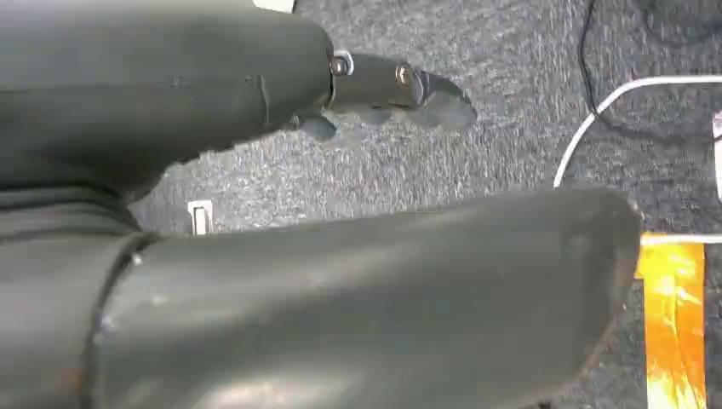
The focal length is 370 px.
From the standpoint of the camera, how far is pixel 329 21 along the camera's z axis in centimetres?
27.6

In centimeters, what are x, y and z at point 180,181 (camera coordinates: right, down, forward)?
(-17.4, -2.4, 33.9)

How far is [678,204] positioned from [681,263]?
0.03 metres

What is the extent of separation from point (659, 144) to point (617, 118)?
1.01 inches

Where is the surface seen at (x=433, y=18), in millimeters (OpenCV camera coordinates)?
(45, -127, 244)

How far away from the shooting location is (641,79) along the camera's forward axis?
0.20 metres

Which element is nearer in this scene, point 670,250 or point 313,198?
point 670,250

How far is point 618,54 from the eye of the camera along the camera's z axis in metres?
0.21

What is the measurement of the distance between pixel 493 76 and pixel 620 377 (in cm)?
19.2

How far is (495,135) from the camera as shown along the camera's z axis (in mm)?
232

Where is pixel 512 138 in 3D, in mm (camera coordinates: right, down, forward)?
(91, -43, 228)

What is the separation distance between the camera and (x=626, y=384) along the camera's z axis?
203 mm

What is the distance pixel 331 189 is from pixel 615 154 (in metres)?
0.19

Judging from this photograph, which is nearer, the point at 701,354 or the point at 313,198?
the point at 701,354

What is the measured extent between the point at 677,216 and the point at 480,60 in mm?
144

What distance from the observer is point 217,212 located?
0.33 metres

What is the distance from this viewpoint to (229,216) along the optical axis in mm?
320

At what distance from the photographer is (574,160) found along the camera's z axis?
0.22 meters

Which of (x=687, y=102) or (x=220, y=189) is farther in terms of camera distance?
(x=220, y=189)

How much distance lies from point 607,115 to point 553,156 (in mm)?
36

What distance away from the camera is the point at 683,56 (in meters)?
0.20
